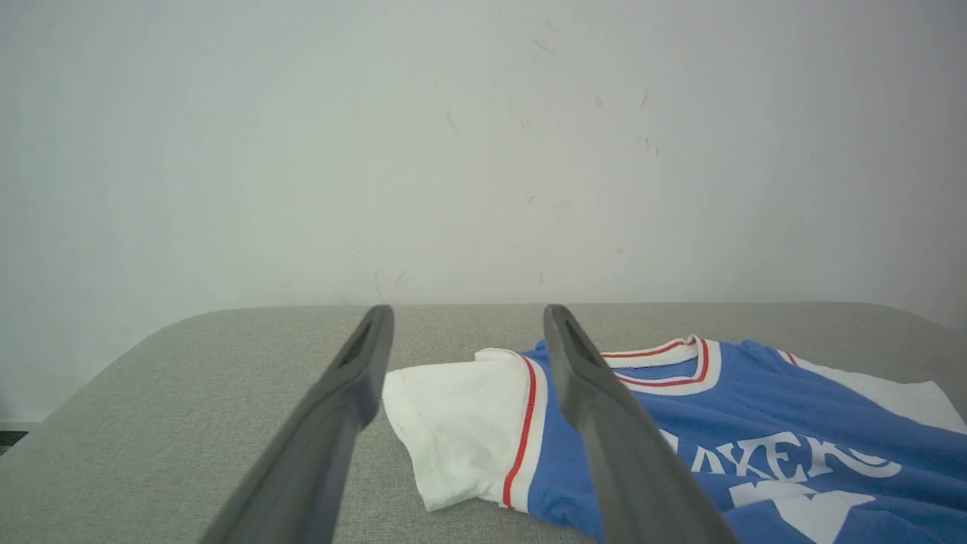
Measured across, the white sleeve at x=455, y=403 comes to 8.5 centimeters.
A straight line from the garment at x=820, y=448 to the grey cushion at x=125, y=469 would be 47.7 centimeters long.
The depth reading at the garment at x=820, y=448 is 23.6 centimeters.
